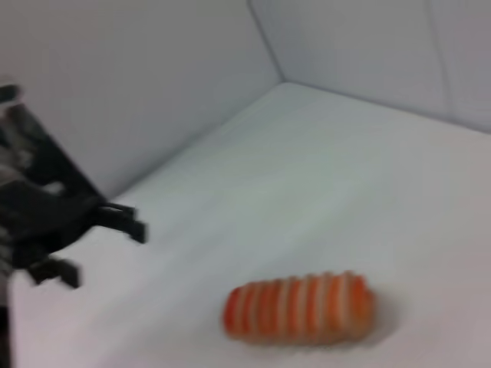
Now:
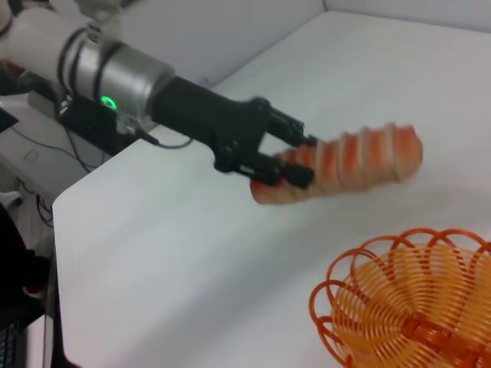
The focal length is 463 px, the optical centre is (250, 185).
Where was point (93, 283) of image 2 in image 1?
out of view
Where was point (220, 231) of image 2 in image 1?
[182, 326]
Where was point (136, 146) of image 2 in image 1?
hidden
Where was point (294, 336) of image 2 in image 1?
out of view
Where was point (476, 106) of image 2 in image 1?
[419, 202]
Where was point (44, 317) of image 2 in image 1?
out of view
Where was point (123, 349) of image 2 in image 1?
out of view
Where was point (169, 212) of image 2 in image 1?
[129, 300]
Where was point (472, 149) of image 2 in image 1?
[417, 249]
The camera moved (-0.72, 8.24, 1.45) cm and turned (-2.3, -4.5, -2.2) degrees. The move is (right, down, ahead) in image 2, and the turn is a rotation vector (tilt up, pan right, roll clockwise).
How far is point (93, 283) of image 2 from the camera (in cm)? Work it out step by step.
Same point in image 1: out of view, so can't triangulate
Depth ≈ 56.1 cm
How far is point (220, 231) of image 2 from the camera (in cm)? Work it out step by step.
Same point in image 1: (182, 326)
Lens distortion: small
Corrected for the turn = (182, 326) rotated by (2.3, 4.5, 2.2) degrees = (214, 303)
Parallax in y = 303 − 231 = 72 px
Pixels from centre = 303 − 185 = 118 px
Depth = (focal length × move down − pixels from centre × move ahead) ÷ parallax = (463 × 8.24 − 118 × 1.45) ÷ 72 = (3815.12 − 171.1) ÷ 72 = 3644.02 ÷ 72 = 50.6 cm
